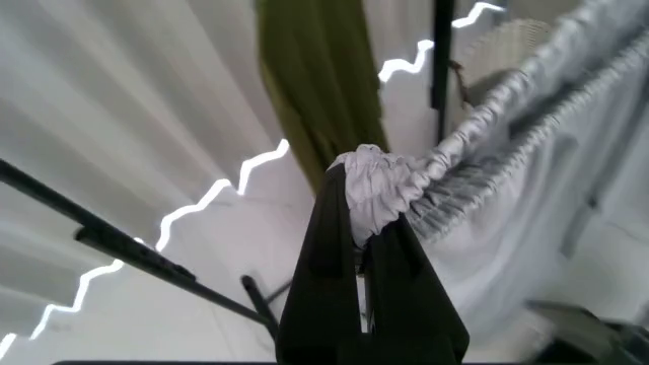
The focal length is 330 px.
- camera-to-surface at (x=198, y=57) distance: 104 centimetres.
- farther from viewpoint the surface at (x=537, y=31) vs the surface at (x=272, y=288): The surface at (x=272, y=288).
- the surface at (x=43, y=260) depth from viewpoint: 115 centimetres.
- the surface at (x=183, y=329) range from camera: 112 centimetres.
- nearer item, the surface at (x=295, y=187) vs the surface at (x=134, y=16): The surface at (x=134, y=16).
